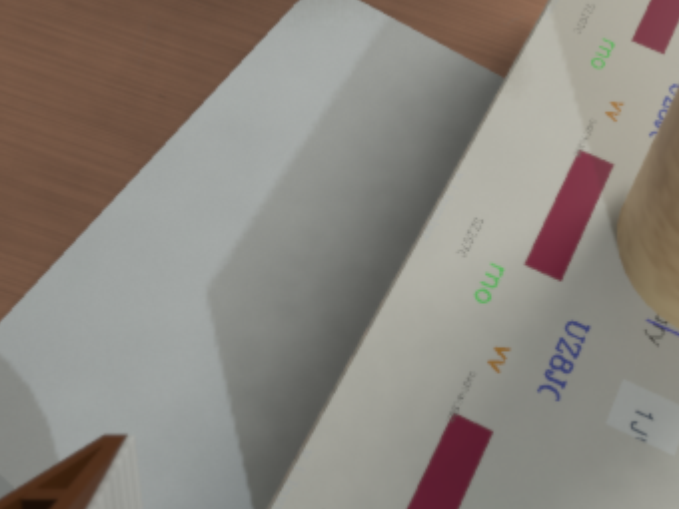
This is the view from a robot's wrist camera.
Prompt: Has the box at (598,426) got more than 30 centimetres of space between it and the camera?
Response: no

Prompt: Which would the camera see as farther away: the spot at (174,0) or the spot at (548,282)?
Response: the spot at (174,0)

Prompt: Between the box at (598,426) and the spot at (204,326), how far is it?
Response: about 10.0 centimetres

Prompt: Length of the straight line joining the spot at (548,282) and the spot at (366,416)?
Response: about 4.5 centimetres

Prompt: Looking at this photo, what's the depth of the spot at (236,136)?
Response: about 27.9 centimetres

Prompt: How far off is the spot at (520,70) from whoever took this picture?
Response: about 23.2 centimetres

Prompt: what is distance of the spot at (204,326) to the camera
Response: about 25.6 centimetres

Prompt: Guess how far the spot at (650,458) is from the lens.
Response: about 19.3 centimetres

